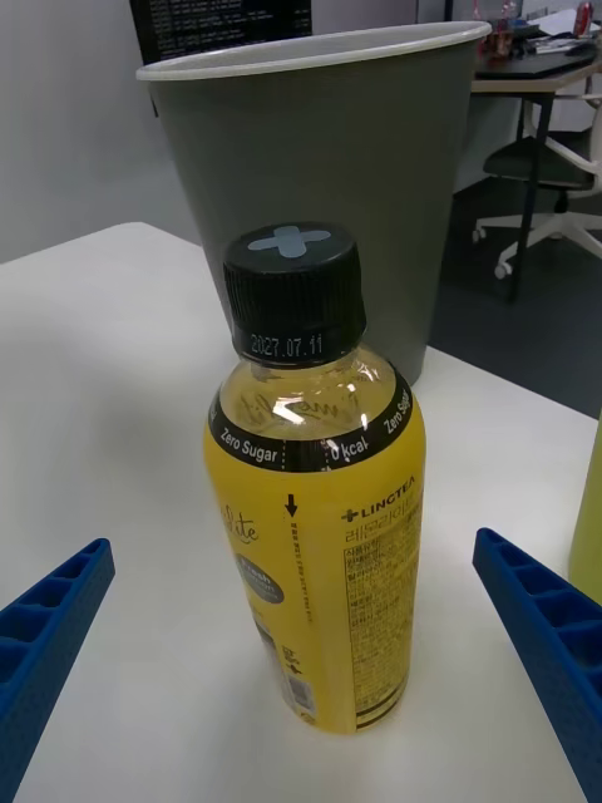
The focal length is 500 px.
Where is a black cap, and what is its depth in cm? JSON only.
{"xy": [296, 289], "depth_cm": 9.9}
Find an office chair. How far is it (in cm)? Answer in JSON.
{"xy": [553, 162], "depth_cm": 177.9}
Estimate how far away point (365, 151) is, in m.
0.248
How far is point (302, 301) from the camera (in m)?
0.101
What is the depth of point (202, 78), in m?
0.233
